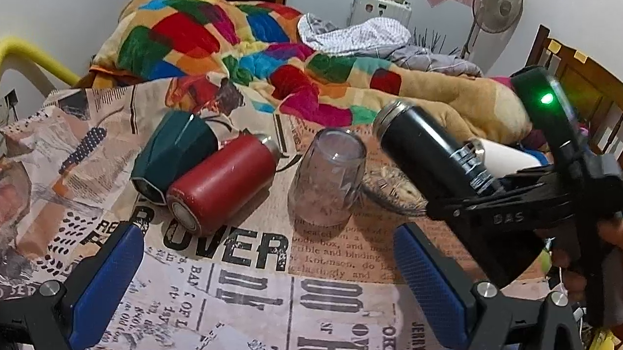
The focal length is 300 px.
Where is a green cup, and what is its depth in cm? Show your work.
Position in the image: (174, 152)
Edges: (135, 188), (204, 118)
Size in pixels = sqrt((204 - 135)^2 + (188 - 118)^2) = 98 px
True size ≈ 10.2 cm
Depth = focal length * true size / size in pixels = 300 * 10.2 / 98 = 31.2 cm
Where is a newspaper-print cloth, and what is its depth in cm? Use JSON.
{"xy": [247, 305], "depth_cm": 23.0}
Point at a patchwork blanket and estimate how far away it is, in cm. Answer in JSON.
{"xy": [247, 39], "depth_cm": 89.6}
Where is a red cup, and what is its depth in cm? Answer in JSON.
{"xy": [223, 181], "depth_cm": 27.4}
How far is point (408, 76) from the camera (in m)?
0.735
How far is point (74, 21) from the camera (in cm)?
124.8
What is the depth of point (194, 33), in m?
0.693
